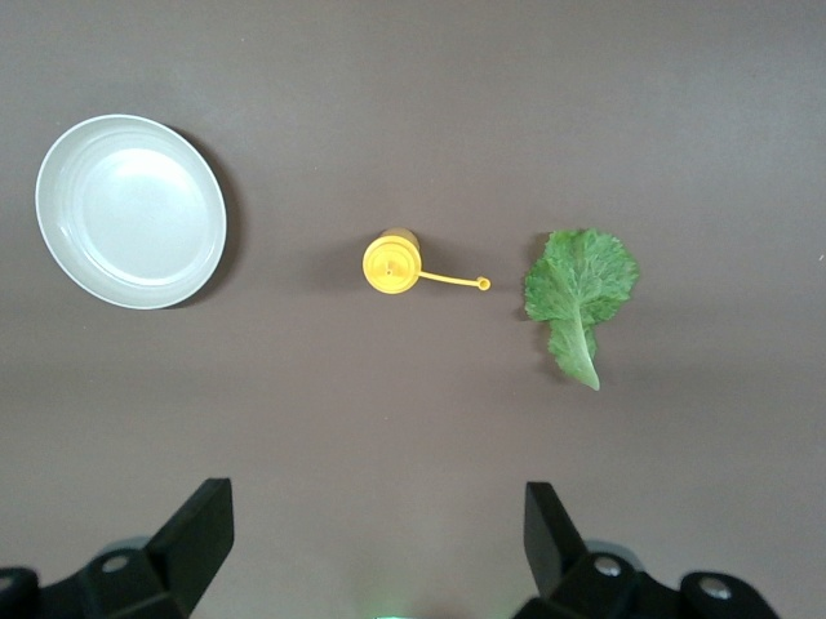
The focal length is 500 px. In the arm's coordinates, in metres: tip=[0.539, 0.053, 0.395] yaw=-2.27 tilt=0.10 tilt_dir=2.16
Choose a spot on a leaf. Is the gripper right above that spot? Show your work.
Leaf: pixel (584, 277)
Going straight down, the gripper lands at: (412, 290)
Error right in the picture ≈ 0.182 m
Error up in the picture ≈ 0.015 m
Picture right, in the arm's axes = (cos(yaw), sin(yaw)) = (cos(-2.27), sin(-2.27)) = (-0.644, -0.765)
Picture up, in the arm's axes = (-sin(yaw), cos(yaw)) = (0.765, -0.644)
Move = error right * picture right + error up * picture up = 0.182 * (-0.644, -0.765) + 0.015 * (0.765, -0.644) = (-0.106, -0.149) m
New position = tip + move = (0.539, 0.053) + (-0.106, -0.149) = (0.433, -0.096) m
Distance to move = sqrt((-0.106)^2 + (-0.149)^2) = 0.183 m
Lined up (within 0.02 m)? 0.183 >= 0.02, so no
